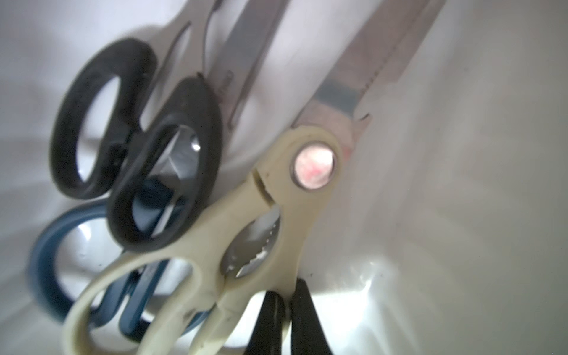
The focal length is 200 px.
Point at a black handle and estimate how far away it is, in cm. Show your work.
Position in the image: (127, 59)
Edge pixels: (62, 192), (139, 40)
Span in pixels = √((139 - 62)² + (192 - 40)²) = 170 px
Physical span ≈ 5.1 cm
Depth = focal length · physical span / span in pixels = 200 · 5.1 / 170 = 6.0 cm
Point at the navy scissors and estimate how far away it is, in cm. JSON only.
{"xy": [137, 285], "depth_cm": 8.0}
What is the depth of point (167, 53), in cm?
6.0
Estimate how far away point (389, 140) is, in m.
0.073
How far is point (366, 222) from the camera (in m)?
0.084
